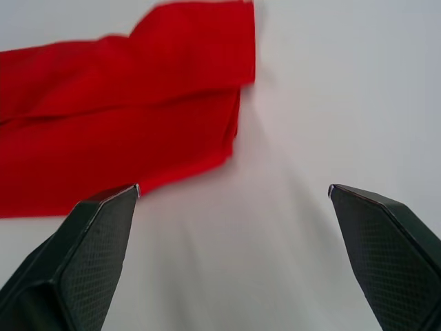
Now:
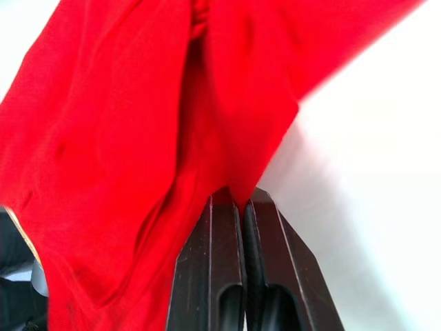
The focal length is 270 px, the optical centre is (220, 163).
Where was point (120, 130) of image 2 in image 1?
out of view
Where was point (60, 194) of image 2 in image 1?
out of view
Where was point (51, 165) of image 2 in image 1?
out of view
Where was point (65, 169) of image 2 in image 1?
out of view
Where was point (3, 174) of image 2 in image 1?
out of view
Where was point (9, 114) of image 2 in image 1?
out of view
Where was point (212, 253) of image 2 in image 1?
moved
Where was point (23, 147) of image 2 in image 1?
out of view
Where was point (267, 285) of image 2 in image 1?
on the gripper
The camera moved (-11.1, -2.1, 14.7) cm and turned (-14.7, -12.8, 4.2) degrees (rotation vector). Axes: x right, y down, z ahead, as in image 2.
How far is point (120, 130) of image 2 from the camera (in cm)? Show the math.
In image 1: out of view, so can't triangulate
Depth by eye ≈ 10.6 cm
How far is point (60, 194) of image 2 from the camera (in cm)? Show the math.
In image 1: out of view, so can't triangulate
Depth by eye ≈ 12.5 cm
